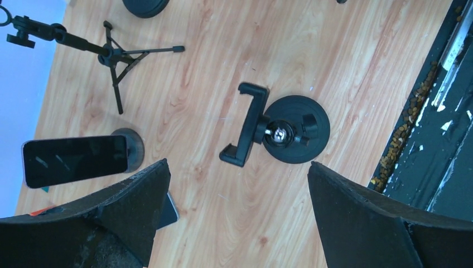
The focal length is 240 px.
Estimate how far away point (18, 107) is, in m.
0.536
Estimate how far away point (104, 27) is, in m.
0.507
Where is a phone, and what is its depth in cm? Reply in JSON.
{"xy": [72, 161], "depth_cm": 37.7}
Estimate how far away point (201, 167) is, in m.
0.455
